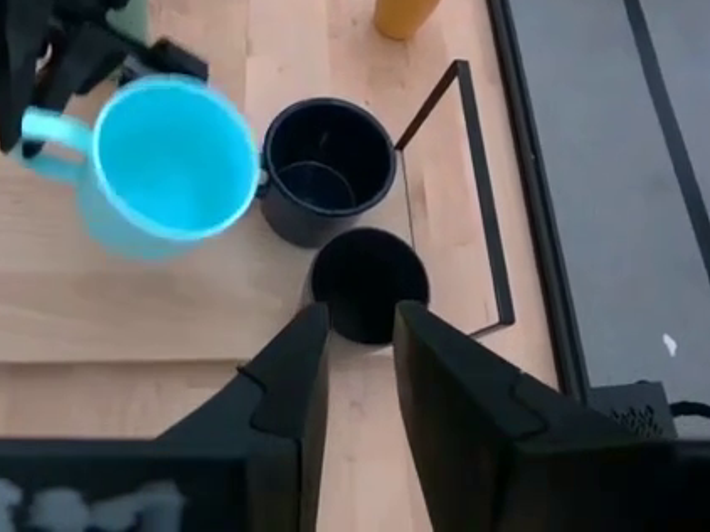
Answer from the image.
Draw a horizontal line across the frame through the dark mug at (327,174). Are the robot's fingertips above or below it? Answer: Below.
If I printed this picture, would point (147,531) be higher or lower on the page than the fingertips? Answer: Lower.
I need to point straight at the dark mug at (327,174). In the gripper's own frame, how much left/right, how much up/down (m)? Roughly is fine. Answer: right: 0.01; down: 0.07
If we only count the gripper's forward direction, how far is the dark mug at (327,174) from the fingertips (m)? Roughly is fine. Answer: 0.39
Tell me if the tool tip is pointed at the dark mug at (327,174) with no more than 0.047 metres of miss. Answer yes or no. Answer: No.
